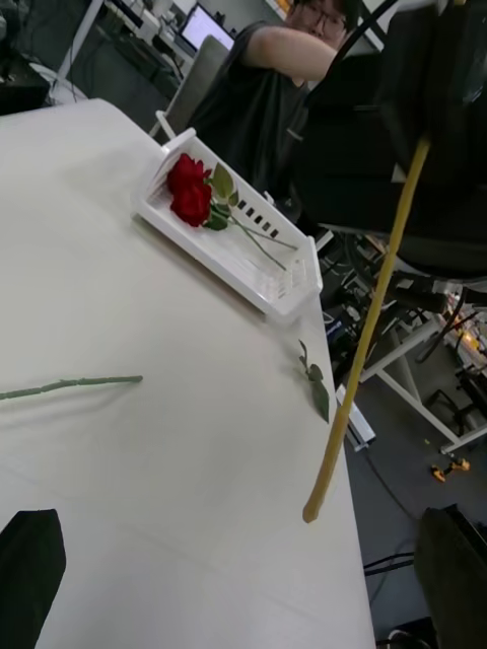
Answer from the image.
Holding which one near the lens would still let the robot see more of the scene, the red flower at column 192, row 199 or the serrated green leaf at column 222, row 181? the serrated green leaf
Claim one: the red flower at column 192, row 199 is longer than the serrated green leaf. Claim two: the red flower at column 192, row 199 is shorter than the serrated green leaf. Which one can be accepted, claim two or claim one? claim one
